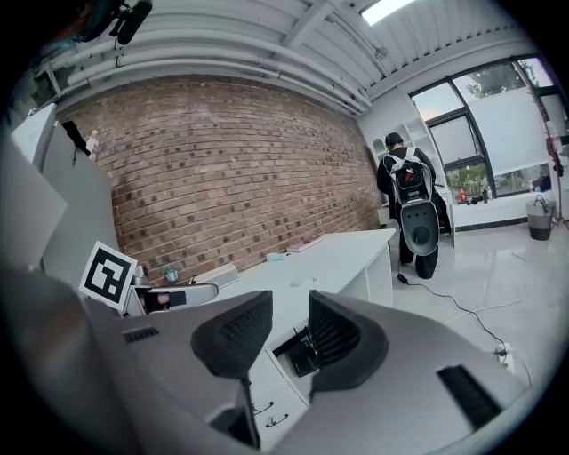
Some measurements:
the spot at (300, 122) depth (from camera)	127 cm
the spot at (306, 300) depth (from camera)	37 cm
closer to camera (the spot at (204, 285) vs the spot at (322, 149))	The spot at (204, 285)
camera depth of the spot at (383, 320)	5 cm
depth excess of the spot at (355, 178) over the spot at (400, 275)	52 cm
